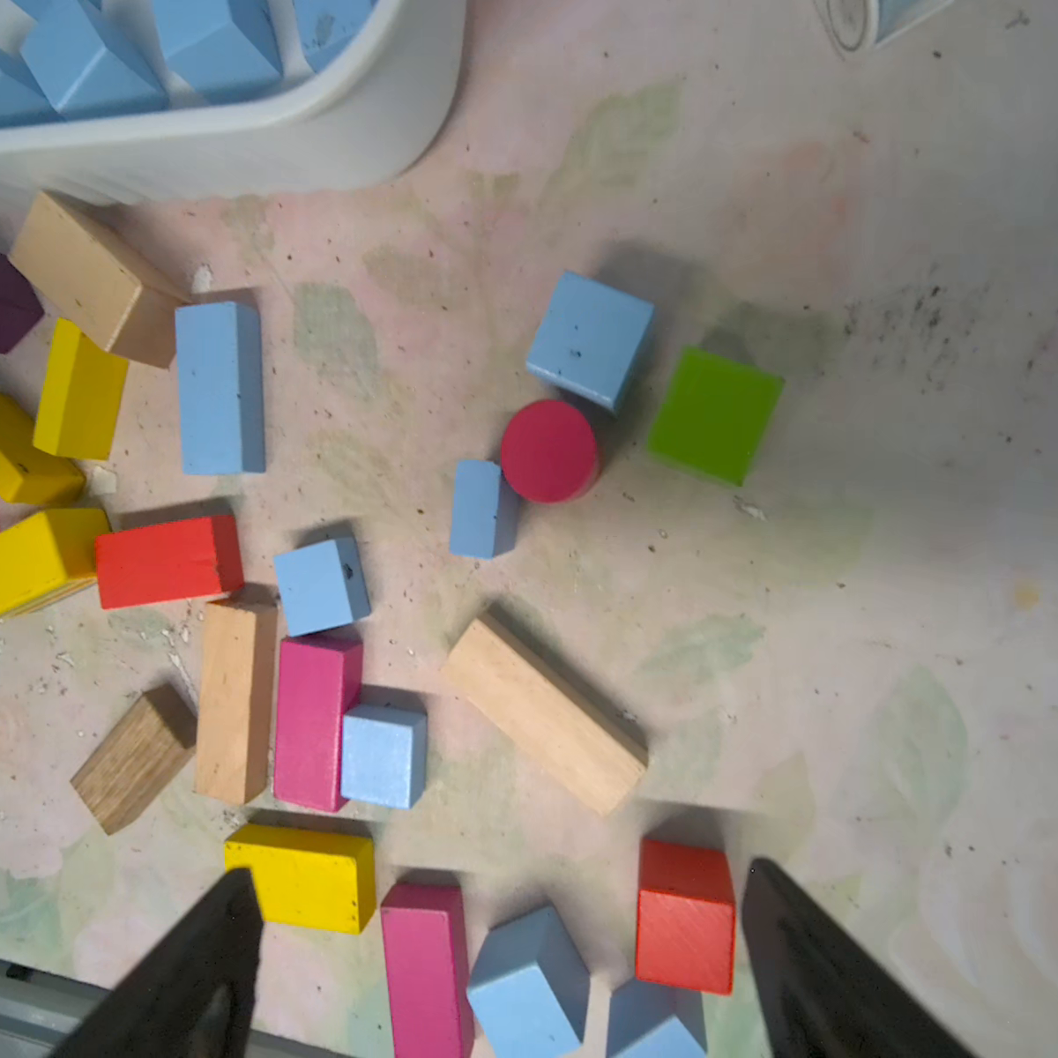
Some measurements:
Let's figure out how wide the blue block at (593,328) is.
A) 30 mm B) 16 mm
A) 30 mm
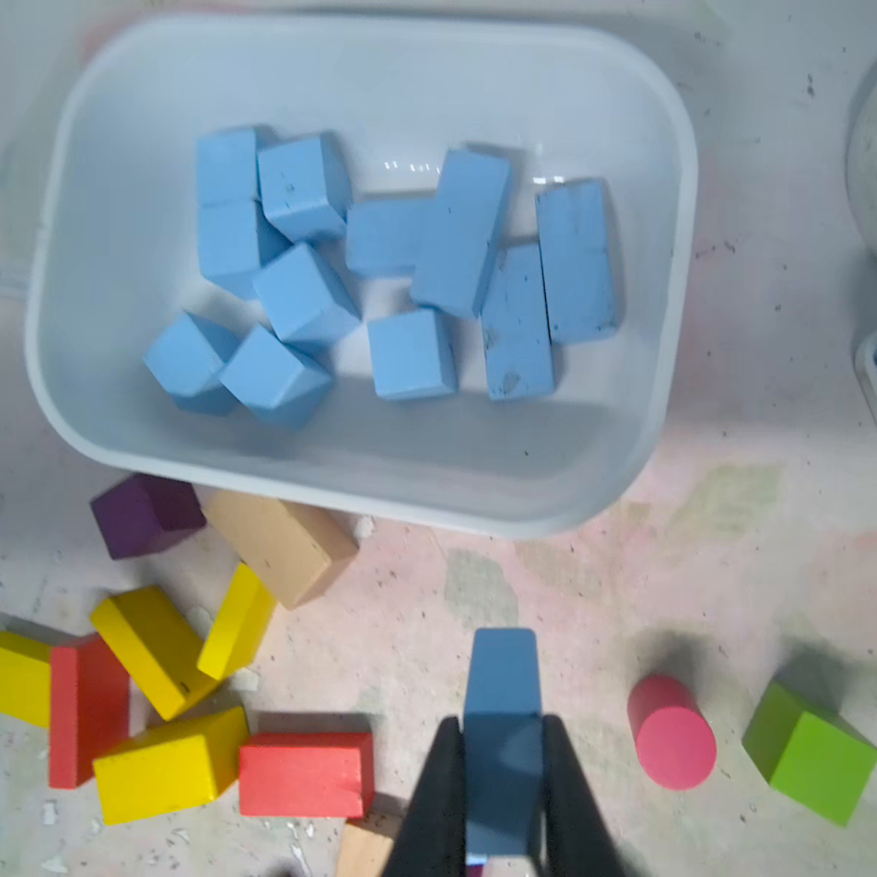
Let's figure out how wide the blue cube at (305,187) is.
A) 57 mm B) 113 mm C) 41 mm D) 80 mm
C) 41 mm
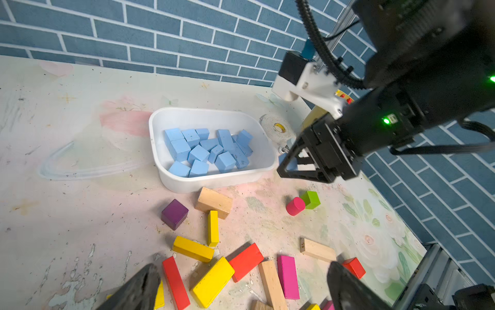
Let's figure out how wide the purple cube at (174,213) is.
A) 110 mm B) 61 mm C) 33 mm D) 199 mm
C) 33 mm
